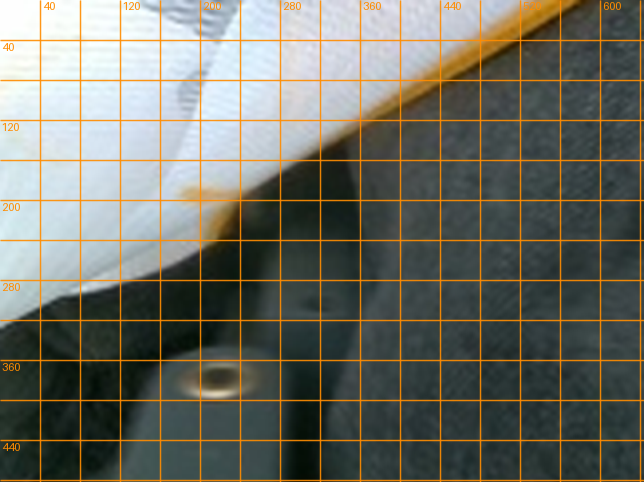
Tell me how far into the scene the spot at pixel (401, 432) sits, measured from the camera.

I'd say 6.8 cm.

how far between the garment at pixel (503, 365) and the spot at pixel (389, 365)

That's roughly 0.9 cm.

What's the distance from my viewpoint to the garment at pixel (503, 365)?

6.7 cm from the camera.

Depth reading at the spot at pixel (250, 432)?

It's about 6.8 cm away.

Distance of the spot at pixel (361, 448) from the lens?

Its depth is about 6.9 cm.

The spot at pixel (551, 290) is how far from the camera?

6.9 cm or so.

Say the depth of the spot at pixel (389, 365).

Maybe 6.9 cm.

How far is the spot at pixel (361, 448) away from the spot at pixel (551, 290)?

Close to 2.0 cm.

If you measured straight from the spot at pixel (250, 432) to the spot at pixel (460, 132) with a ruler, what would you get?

3.1 cm

